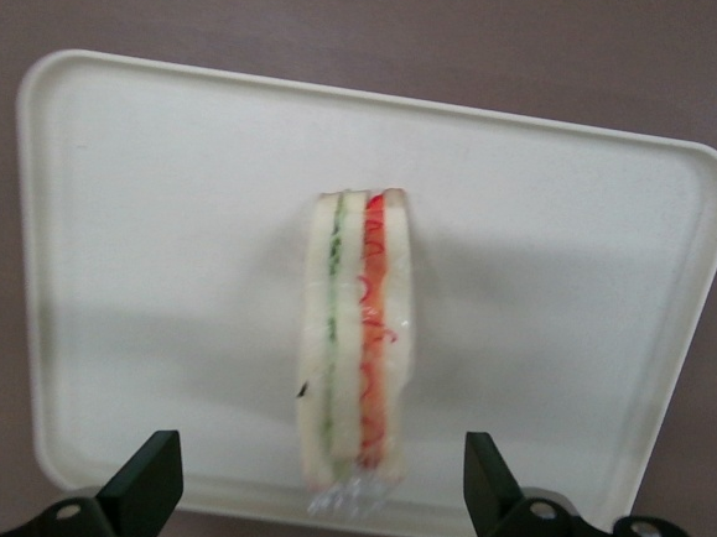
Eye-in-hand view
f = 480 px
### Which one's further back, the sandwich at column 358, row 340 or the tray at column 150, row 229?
the tray

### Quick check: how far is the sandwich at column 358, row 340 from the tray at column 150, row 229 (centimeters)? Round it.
14 centimetres

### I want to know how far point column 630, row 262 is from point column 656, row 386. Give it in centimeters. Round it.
8 centimetres

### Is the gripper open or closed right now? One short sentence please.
The gripper is open.

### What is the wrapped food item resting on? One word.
Tray

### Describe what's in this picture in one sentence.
A plastic-wrapped sandwich with green and red-orange fillings sits on a white tray over a brownish surface, with two black gripper fingers at the bottom edge.

